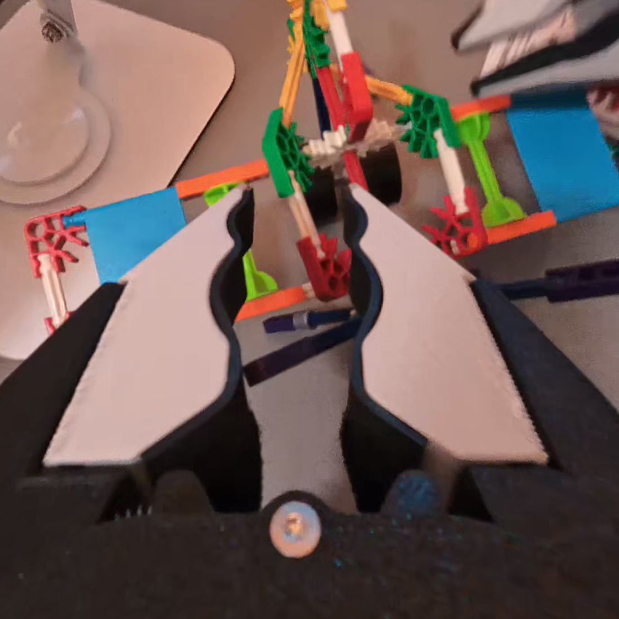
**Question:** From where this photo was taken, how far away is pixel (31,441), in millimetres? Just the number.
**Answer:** 68

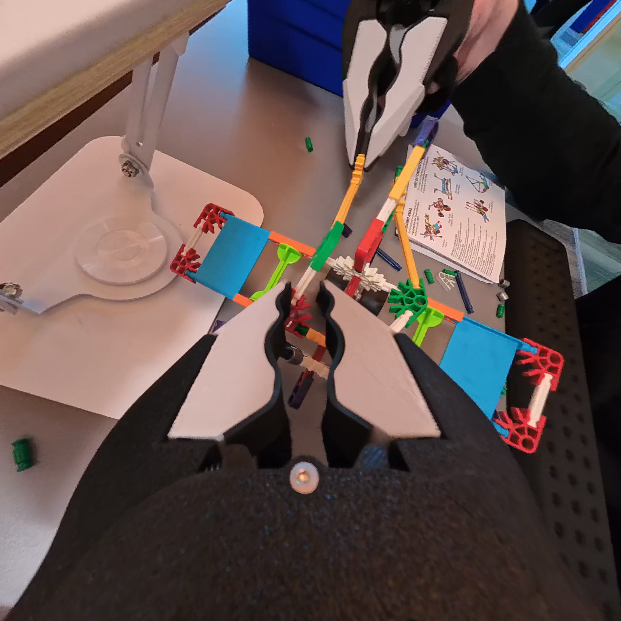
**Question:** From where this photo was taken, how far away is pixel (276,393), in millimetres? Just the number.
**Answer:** 73

